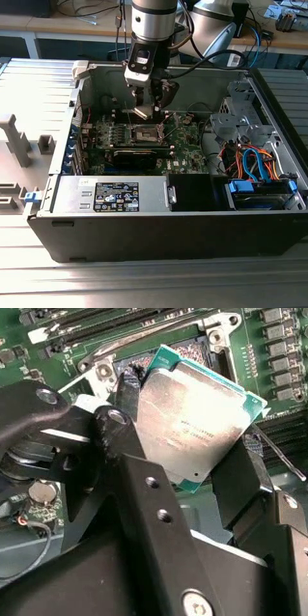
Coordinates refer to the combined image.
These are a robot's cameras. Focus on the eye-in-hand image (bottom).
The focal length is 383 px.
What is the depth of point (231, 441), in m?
0.146
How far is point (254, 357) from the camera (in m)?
0.237
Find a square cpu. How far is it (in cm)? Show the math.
Position in the image: (193, 422)
Opposite edges: (140, 398), (230, 448)
Size in pixels = √((230 - 140)² + (448 - 398)²) = 103 px
Real size ≈ 3.9 cm
Distance from the camera = focal length · real size / size in pixels = 383 · 3.9 / 103 = 14.5 cm
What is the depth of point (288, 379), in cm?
23.8
